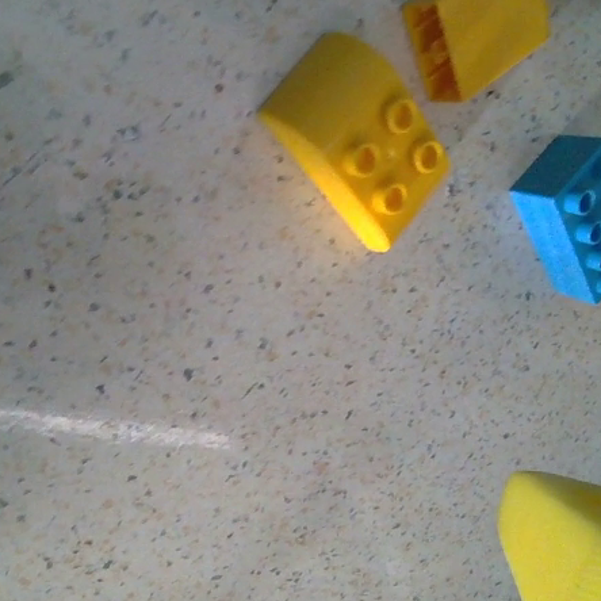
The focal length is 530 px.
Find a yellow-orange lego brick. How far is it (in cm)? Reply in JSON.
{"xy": [344, 114], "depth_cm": 14.0}
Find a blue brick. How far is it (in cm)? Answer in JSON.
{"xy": [573, 198], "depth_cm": 18.6}
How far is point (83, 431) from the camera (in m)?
0.160
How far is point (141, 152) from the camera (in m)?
0.140
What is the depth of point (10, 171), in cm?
12.9
